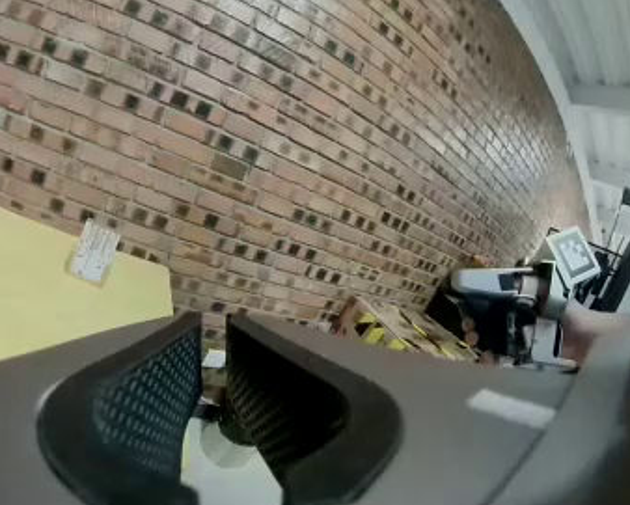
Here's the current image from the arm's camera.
I need to know: is the spot at (349,230) nearer the camera than the holder at (95,252) is? Answer: nope
Give me the difference in range between the spot at (401,153) and the spot at (71,313), the first being farther. No need to be exact. Answer: 27 inches
From this vantage point, how far off is the spot at (62,75)? No need to be exact. Answer: 17 inches
depth from camera for the spot at (99,291)
No need to be exact. Answer: 21 inches
Depth estimate for the spot at (451,166), please. No need to be exact. Answer: 52 inches
